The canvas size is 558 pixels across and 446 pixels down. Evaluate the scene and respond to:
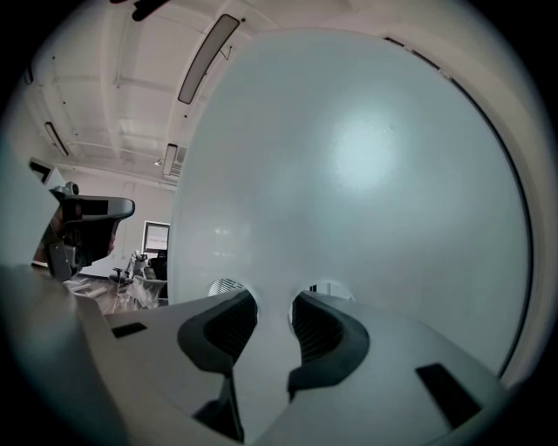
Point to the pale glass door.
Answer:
(366,175)

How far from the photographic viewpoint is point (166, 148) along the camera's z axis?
1766 millimetres

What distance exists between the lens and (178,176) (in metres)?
3.11

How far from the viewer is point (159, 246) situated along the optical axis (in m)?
3.13

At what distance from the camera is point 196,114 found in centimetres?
197.3

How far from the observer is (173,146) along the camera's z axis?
5.895 ft
